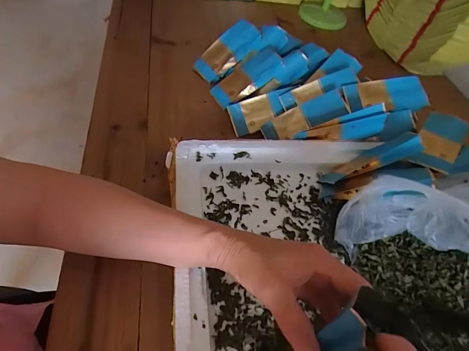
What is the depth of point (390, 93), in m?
0.473
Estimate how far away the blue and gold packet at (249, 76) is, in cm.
52.4
